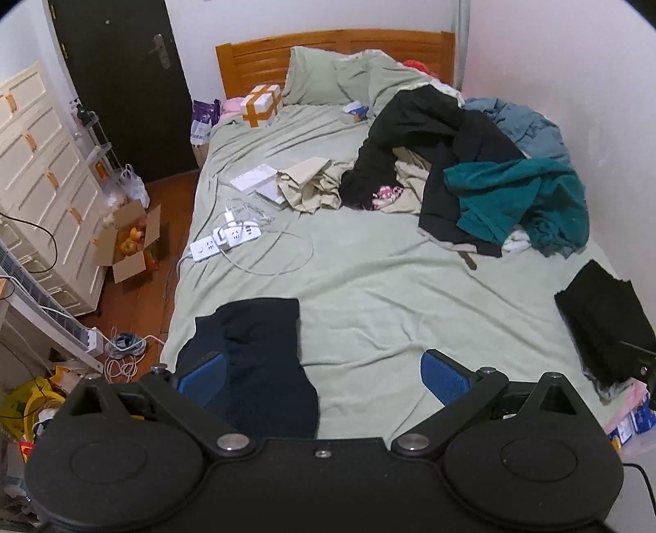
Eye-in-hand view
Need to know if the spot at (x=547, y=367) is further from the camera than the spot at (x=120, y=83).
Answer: no
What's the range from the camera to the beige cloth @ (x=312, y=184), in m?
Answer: 0.94
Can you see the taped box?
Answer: yes
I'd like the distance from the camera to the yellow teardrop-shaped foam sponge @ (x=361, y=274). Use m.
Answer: can't see any yellow teardrop-shaped foam sponge
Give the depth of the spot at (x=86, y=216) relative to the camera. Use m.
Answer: 1.33
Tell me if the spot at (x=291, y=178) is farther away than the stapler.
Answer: stapler not visible
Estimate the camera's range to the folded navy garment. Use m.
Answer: 0.63
